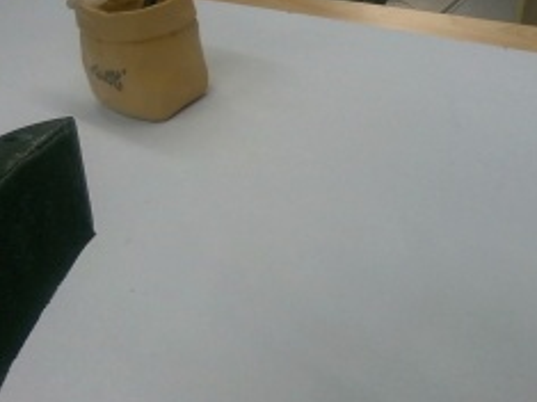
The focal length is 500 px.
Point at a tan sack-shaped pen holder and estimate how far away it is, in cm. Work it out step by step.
Location: (147, 71)
Edges: (84, 56), (196, 34)
Size in the image = sqrt((196 - 84)^2 + (56 - 34)^2) = 114 px
True size: about 7.4 cm
Depth = focal length * true size / size in the image = 500 * 7.4 / 114 = 32.5 cm
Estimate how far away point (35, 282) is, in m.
0.071
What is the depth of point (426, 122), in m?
0.306
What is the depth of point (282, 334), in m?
0.193
